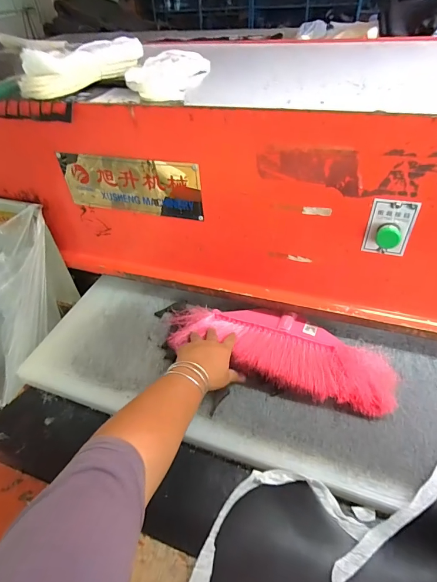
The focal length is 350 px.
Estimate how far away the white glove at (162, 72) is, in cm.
63.5
